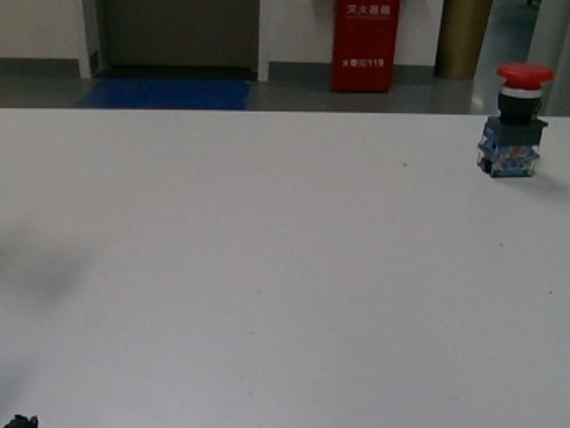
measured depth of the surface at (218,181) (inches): 19
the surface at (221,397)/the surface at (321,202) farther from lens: surface at (321,202)
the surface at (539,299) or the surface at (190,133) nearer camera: surface at (539,299)
